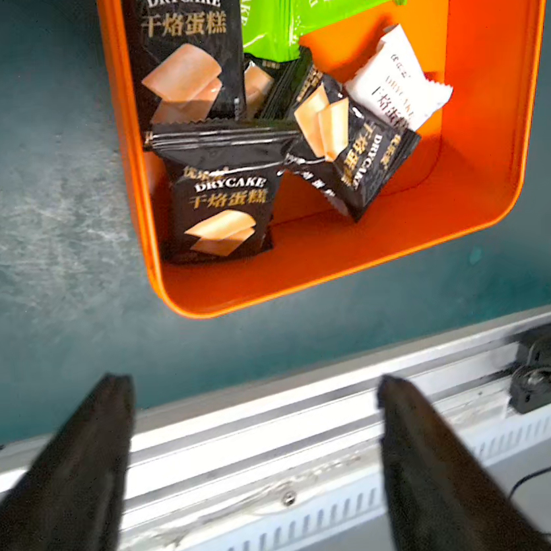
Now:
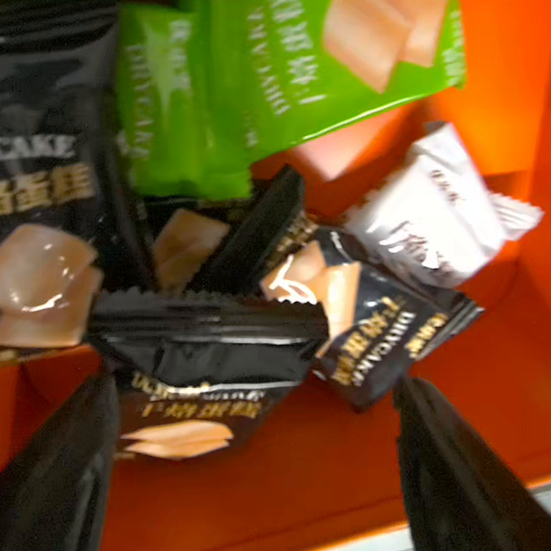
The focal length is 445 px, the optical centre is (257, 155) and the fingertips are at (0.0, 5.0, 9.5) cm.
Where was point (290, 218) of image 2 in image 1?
[307, 71]
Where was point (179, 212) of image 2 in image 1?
[251, 66]
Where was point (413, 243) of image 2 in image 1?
[384, 102]
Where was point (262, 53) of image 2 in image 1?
out of view
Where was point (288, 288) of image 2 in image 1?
[309, 117]
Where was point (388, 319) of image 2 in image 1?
[368, 140]
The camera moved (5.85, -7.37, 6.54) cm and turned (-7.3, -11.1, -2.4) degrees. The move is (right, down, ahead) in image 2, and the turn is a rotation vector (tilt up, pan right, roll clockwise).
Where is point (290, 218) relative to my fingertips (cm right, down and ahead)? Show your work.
Match in image 1: (307, 71)
Lens distortion: small
Without the rotation = (307, 71) rotated by (7.3, 11.1, 2.4) degrees = (406, 9)
Disparity in y = 9 - 218 = -209 px
Pixels from centre = 9 - 155 = -146 px
Depth = (focal length * move down - pixels from centre * move ahead) / disparity = (445 * (-7.37) - (-146) * 6.54) / (-209) = (-3279.65 - (-954.84)) / (-209) = -2324.81 / (-209) = 11.1 cm
Right of the camera = (x - centre x) * depth / focal length = (290 - 257) * 11.1 / 445 = 0.8 cm
Down from the camera = (y - centre y) * depth / focal length = (218 - 155) * 11.1 / 445 = 1.6 cm
From the fingertips = (right, down, depth) - fingertips = (0.8, 1.6, 11.1) - (0.0, 5.0, 9.5) = (0.8, -3.4, 1.6) cm
Between the fingers? no
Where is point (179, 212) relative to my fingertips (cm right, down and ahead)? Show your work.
Match in image 1: (251, 66)
Lens distortion: small
Without the rotation = (251, 66) rotated by (7.3, 11.1, 2.4) degrees = (345, 5)
Disparity in y = 5 - 212 = -207 px
Pixels from centre = 5 - 155 = -150 px
Depth = (focal length * move down - pixels from centre * move ahead) / disparity = (445 * (-7.37) - (-150) * 6.54) / (-207) = (-3279.65 - (-981)) / (-207) = -2298.65 / (-207) = 11.1 cm
Right of the camera = (x - centre x) * depth / focal length = (179 - 257) * 11.1 / 445 = -1.9 cm
Down from the camera = (y - centre y) * depth / focal length = (212 - 155) * 11.1 / 445 = 1.4 cm
From the fingertips = (right, down, depth) - fingertips = (-1.9, 1.4, 11.1) - (0.0, 5.0, 9.5) = (-1.9, -3.6, 1.6) cm
Between the fingers? no
